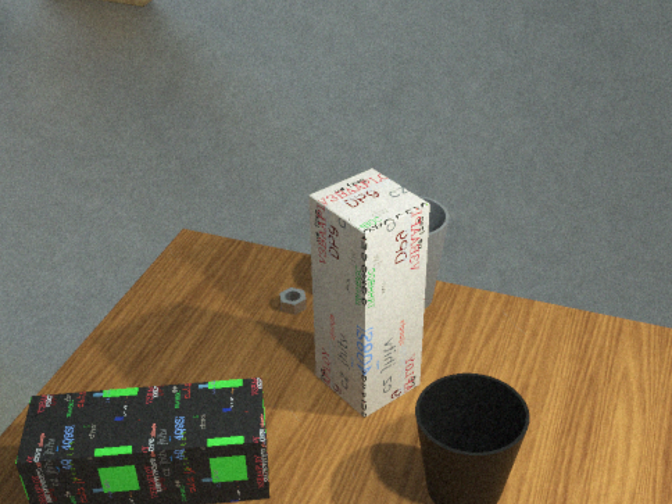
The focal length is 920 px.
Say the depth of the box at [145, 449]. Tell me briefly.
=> Its depth is about 0.710 m.
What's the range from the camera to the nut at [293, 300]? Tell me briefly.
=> 0.967 m, roughly.
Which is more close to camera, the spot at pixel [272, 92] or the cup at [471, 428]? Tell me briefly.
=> That's the cup at [471, 428].
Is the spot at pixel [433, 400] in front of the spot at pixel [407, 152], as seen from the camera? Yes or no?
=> yes
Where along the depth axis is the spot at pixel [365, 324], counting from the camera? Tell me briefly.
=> Depth: 0.764 m.
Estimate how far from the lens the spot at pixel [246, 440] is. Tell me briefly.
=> Maybe 0.715 m.
